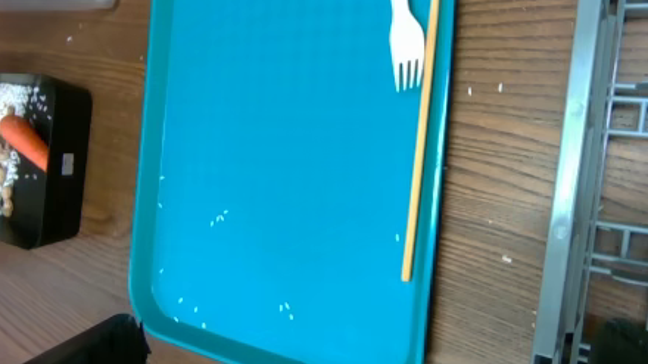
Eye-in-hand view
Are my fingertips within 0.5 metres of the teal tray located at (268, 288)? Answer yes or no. yes
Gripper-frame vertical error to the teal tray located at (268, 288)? down 0.183 metres
